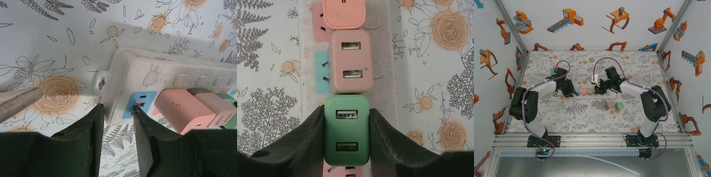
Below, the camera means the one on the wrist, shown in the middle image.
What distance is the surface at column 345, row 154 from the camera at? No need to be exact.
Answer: Approx. 127 mm.
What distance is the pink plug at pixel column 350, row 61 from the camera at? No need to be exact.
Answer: Approx. 142 mm.
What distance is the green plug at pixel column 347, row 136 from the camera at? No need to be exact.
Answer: Approx. 128 mm.
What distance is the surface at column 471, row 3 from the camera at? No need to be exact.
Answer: Approx. 238 mm.
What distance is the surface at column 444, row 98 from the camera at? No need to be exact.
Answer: Approx. 228 mm.
